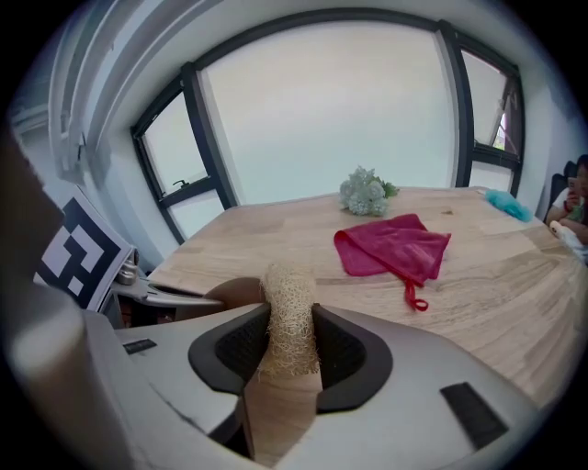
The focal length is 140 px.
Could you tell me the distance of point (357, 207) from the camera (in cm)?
31.4

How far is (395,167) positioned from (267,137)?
78.5cm

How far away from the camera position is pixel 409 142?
575mm

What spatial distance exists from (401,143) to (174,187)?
1.786 metres

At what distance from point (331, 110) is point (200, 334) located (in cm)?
92.7

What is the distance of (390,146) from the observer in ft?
2.024

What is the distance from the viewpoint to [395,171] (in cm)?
68.4

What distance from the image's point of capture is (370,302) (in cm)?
14.7

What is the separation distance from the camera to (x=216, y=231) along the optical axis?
43.4cm

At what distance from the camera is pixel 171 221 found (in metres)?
1.182

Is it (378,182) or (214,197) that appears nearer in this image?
(378,182)

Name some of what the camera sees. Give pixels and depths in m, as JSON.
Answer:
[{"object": "loofah scrubber", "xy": [288, 307], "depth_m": 0.100}]

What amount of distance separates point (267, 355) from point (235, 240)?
301 millimetres

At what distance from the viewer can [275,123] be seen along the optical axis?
0.671 metres

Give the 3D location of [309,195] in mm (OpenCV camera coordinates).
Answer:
(97, -249, 880)

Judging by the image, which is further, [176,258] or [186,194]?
[186,194]

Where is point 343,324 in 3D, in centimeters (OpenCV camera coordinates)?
(2.9, 5.4, 7.2)

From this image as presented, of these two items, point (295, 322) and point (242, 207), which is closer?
point (295, 322)
